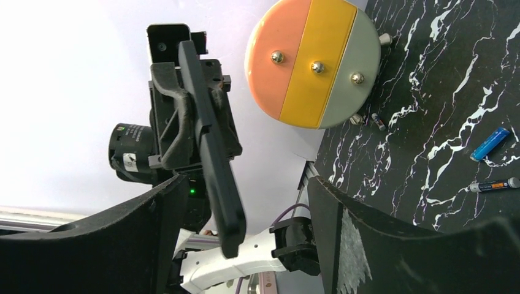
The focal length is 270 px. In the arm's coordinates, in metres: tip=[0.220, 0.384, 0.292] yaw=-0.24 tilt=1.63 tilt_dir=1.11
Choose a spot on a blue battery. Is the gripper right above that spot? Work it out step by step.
Blue battery: pixel (490, 144)
Spot straight below the gripper: (246, 181)
Gap right in the image ≈ 0.010 m
Gap up in the image ≈ 0.114 m
Image right, in the arm's axes = (cos(yaw), sin(yaw)) = (cos(-0.24), sin(-0.24)) = (0.971, -0.238)
Image up, in the arm's axes = (-sin(yaw), cos(yaw)) = (0.238, 0.971)
Move = gap right * image right + gap up * image up = 0.010 * (0.971, -0.238) + 0.114 * (0.238, 0.971) = (0.037, 0.108) m
New position = tip + move = (0.220, 0.384) + (0.037, 0.108) = (0.257, 0.492) m
Length of the move = sqrt(0.037^2 + 0.108^2) = 0.114 m
Lined up (within 0.02 m)? 0.114 >= 0.02, so no
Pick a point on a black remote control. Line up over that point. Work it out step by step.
Black remote control: pixel (208, 147)
Spot straight below the gripper: (246, 181)
Gap right in the image ≈ 0.015 m (measured parallel to the ground, though from here the point appears left of the landing spot)
Gap up in the image ≈ 0.004 m
Image right, in the arm's axes = (cos(yaw), sin(yaw)) = (cos(-0.24), sin(-0.24)) = (0.971, -0.238)
Image up, in the arm's axes = (-sin(yaw), cos(yaw)) = (0.238, 0.971)
Move = gap right * image right + gap up * image up = 0.015 * (0.971, -0.238) + 0.004 * (0.238, 0.971) = (0.016, 0.000) m
New position = tip + move = (0.220, 0.384) + (0.016, 0.000) = (0.236, 0.384) m
Length of the move = sqrt(0.016^2 + 0.000^2) = 0.016 m
Lined up before moving (within 0.02 m)? 0.016 < 0.02, so yes
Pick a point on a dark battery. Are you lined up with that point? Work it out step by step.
Dark battery: pixel (493, 185)
Spot straight below the gripper: (246, 181)
Gap right in the image ≈ -0.018 m (measured parallel to the ground, though from here the point appears right of the landing spot)
Gap up in the image ≈ 0.080 m
Image right, in the arm's axes = (cos(yaw), sin(yaw)) = (cos(-0.24), sin(-0.24)) = (0.971, -0.238)
Image up, in the arm's axes = (-sin(yaw), cos(yaw)) = (0.238, 0.971)
Move = gap right * image right + gap up * image up = -0.018 * (0.971, -0.238) + 0.080 * (0.238, 0.971) = (0.002, 0.082) m
New position = tip + move = (0.220, 0.384) + (0.002, 0.082) = (0.222, 0.466) m
Length of the move = sqrt(0.002^2 + 0.082^2) = 0.082 m
Lined up (within 0.02 m)? 0.082 >= 0.02, so no
